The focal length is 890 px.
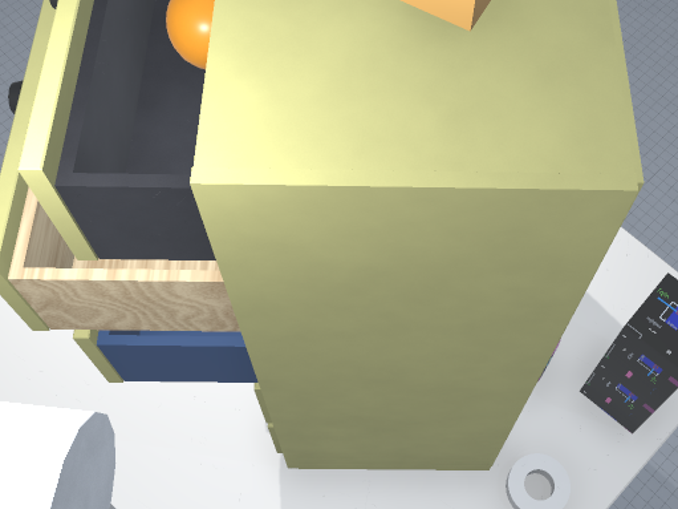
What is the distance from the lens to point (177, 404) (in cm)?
100.5

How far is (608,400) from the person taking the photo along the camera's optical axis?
957 millimetres

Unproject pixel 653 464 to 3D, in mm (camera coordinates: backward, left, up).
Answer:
(-1795, -639, -426)

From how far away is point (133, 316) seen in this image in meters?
0.630

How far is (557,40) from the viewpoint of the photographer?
46.4 cm

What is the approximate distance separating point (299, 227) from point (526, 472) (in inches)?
22.63

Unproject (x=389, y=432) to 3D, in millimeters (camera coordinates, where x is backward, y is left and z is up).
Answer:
(-830, -47, -164)

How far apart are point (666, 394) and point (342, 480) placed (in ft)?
1.142

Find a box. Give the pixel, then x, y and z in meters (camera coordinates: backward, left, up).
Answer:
(654, 352), at (-0.810, -0.291, -0.091)

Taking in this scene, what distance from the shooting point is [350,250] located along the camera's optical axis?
1.609 feet

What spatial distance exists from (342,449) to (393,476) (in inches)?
3.92

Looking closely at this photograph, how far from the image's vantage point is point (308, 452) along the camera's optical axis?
90.4 centimetres

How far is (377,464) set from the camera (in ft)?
3.102

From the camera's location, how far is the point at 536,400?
3.260 feet
